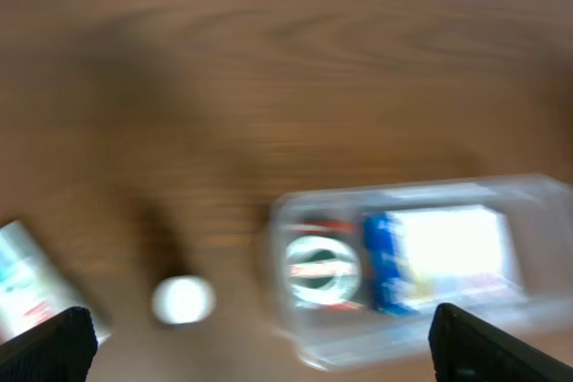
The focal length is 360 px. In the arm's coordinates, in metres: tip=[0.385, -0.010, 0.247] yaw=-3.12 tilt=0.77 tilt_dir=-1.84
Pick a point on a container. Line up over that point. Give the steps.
Container: pixel (347, 334)
Going straight down, the gripper lands at: (191, 307)
Offset right in the picture ≈ 0.176 m
Offset up in the picture ≈ -0.031 m
Picture right, in the arm's axes = (cos(yaw), sin(yaw)) = (cos(-3.12), sin(-3.12)) = (-1.000, -0.022)
Picture up, in the arm's axes = (-sin(yaw), cos(yaw)) = (0.022, -1.000)
Move = offset right × picture right + offset up × picture up = 0.176 × (-1.000, -0.022) + (-0.031) × (0.022, -1.000) = (-0.177, 0.027) m
New position = tip + move = (0.385, -0.010) + (-0.177, 0.027) = (0.208, 0.017) m
Distance to move = √((-0.177)² + 0.027²) = 0.179 m
Lined up to begin with (within 0.02 m)? 0.179 ≥ 0.02, so no
